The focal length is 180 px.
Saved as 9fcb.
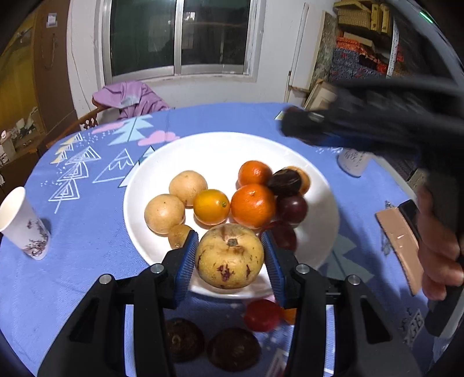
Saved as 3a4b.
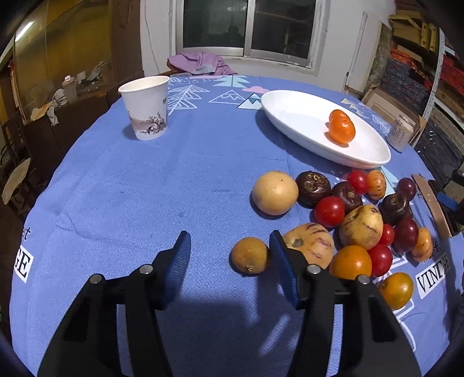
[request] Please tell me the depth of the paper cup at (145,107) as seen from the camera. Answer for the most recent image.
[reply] ~196 millimetres.
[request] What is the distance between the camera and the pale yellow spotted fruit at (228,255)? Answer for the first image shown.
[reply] ~93 millimetres.
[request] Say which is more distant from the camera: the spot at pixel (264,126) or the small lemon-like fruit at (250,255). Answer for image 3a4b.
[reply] The spot at pixel (264,126).
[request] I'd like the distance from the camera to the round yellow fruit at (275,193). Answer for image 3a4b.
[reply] ~149 millimetres.
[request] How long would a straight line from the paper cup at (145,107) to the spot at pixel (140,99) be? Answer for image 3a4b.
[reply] ~15 millimetres.
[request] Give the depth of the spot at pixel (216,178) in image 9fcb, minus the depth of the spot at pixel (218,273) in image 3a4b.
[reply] 127 millimetres.
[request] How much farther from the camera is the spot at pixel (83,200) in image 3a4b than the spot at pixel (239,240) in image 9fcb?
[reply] 47 millimetres.
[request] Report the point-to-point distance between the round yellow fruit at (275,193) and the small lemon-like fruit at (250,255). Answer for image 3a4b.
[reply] ~59 millimetres.
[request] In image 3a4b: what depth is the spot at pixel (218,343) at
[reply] ~87 millimetres.
